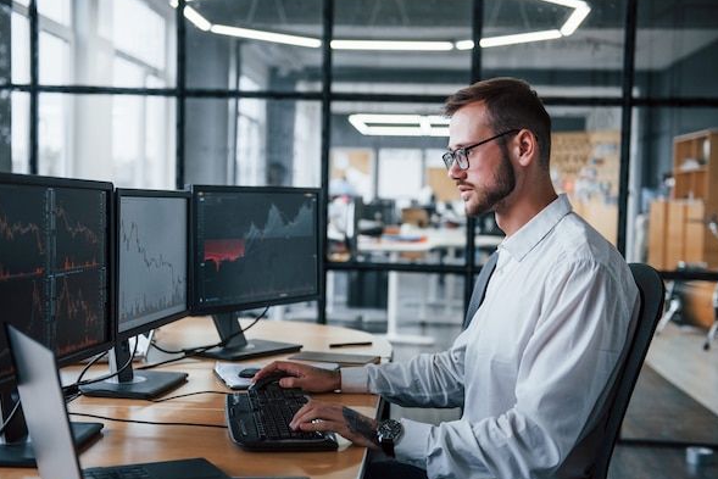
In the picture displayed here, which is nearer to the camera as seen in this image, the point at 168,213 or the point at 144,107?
the point at 168,213

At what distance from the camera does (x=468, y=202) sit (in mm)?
1811

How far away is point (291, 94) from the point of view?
3558 millimetres

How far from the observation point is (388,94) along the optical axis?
357 cm

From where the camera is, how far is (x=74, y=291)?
59.7 inches

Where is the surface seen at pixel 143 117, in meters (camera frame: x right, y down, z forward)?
(-1.10, -0.62, 4.07)

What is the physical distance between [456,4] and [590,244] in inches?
88.6

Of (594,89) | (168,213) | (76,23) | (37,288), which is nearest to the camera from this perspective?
(37,288)

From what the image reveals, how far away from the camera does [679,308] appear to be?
3706 mm

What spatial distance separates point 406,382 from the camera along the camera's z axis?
2022 millimetres

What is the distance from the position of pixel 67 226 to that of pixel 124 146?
9.50 ft

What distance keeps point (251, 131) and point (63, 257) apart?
2.22m

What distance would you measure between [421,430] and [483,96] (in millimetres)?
735

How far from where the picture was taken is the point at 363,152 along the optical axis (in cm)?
355

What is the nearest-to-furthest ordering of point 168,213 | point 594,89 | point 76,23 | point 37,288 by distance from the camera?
point 37,288
point 168,213
point 594,89
point 76,23

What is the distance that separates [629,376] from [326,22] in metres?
2.47

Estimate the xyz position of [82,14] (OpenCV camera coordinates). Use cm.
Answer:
(-142, -116, 408)

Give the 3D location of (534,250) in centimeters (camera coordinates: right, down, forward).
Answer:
(38, 2, 174)

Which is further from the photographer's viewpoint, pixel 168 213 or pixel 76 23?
pixel 76 23

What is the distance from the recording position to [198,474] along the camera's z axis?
1.30 metres

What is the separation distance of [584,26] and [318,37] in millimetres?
1184

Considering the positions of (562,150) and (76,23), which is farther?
(76,23)

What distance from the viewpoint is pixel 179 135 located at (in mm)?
3567
